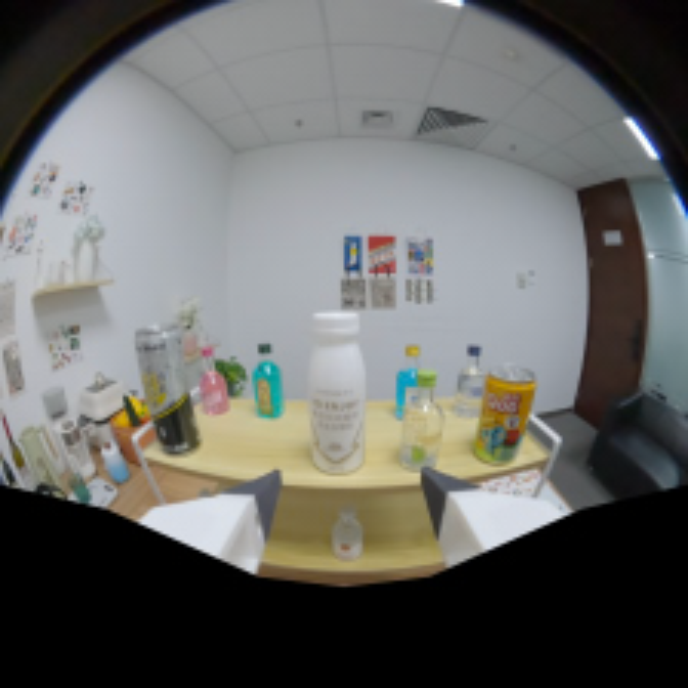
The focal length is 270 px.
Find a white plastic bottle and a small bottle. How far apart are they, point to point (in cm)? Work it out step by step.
White plastic bottle: at (339, 370), depth ≈ 21.6 cm
Small bottle: at (425, 422), depth ≈ 22.4 cm
Offset across the image ≈ 9.0 cm
Depth offset = 22.4 - 21.6 = 0.8 cm
Distance = √(offset across the image² + depth offset²) = √(9.0² + 0.8²) = 9.0 cm
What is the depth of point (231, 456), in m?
0.26
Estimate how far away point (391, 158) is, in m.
1.77
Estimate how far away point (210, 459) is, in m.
0.25
